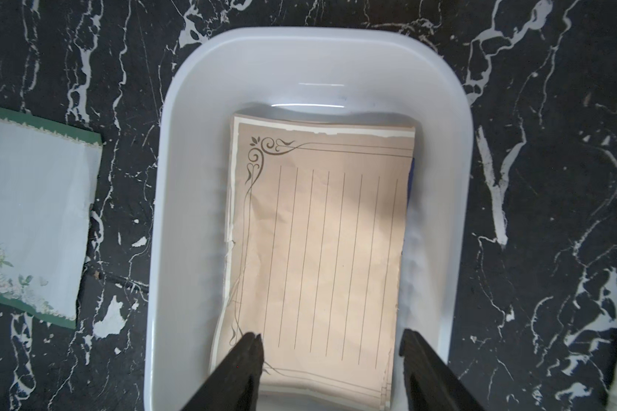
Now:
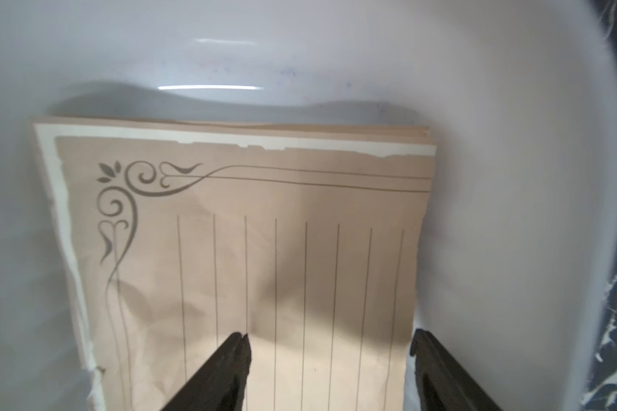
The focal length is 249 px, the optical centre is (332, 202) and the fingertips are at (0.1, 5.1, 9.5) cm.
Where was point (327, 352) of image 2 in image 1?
[351, 247]
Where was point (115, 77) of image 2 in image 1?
[262, 100]
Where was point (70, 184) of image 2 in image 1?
[239, 145]
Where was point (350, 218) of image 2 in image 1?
[368, 170]
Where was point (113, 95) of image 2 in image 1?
[260, 108]
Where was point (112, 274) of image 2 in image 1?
[248, 189]
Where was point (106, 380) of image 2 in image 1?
[234, 249]
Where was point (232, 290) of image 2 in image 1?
[301, 211]
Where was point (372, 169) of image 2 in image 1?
[380, 144]
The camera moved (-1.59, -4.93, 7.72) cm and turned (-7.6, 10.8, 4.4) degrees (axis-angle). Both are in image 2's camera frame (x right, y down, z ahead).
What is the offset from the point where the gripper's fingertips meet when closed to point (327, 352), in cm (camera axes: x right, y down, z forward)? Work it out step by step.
In image 1: (351, 247)
Lens distortion: small
With the camera's turn undone = (351, 247) rotated by (7.6, -10.8, -4.4) degrees = (306, 214)
Disparity in y = 214 - 352 = -138 px
Pixels from centre = 214 - 202 = 12 px
Depth = (focal length * move down - pixels from centre * move ahead) / disparity = (249 * (-4.93) - 12 * 7.72) / (-138) = (-1227.57 - 92.64) / (-138) = -1320.21 / (-138) = 9.6 cm
Right of the camera ~ -0.2 cm
Down from the camera ~ 5.4 cm
Offset = (right, down, depth) - fingertips = (-0.2, 5.4, 9.6) - (0.1, 5.1, 9.5) = (-0.3, 0.3, 0.1) cm
Between the fingers? yes
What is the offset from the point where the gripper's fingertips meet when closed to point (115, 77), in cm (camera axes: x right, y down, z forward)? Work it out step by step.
In image 1: (262, 100)
Lens distortion: small
With the camera's turn undone = (262, 100) rotated by (7.6, -10.8, -4.4) degrees = (190, 57)
Disparity in x = 190 - 115 = 75 px
Pixels from centre = 190 - 332 = -142 px
Depth = (focal length * move right - pixels from centre * move ahead) / disparity = (249 * (-1.59) - (-142) * 7.72) / 75 = (-395.91 - (-1096.24)) / 75 = 700.33 / 75 = 9.3 cm
Right of the camera ~ -8.1 cm
Down from the camera ~ -4.4 cm
Offset = (right, down, depth) - fingertips = (-8.1, -4.4, 9.3) - (0.1, 5.1, 9.5) = (-8.2, -9.5, -0.2) cm
Between the fingers? no
